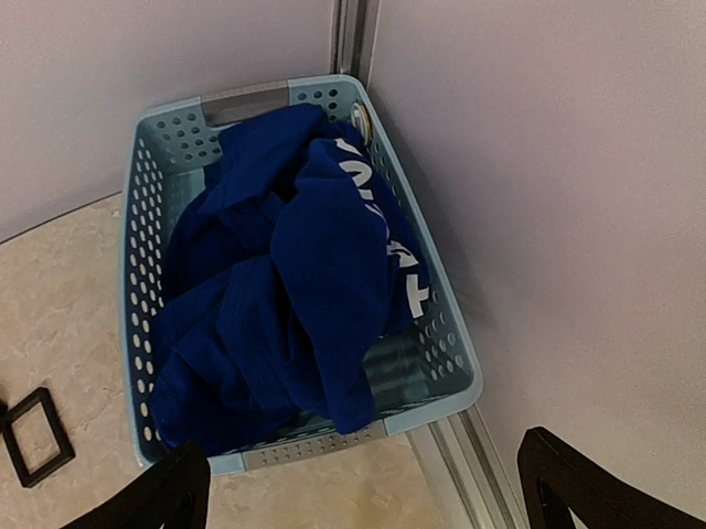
If we want the gripper closer to the pale blue basket near [425, 377], do we nudge it right or left?

right

The gripper won't move. Which way, right or left in this image, does the cloth near [295, 265] have to travel to get in line with it?

right

On the screen, to get to the cloth near [295, 265], which vertical direction does the pale blue basket near [425, 377] need to take?

up

Seen from the camera, does the pale blue basket near [425, 377] appear closer or farther than the cloth near [295, 265]?

farther

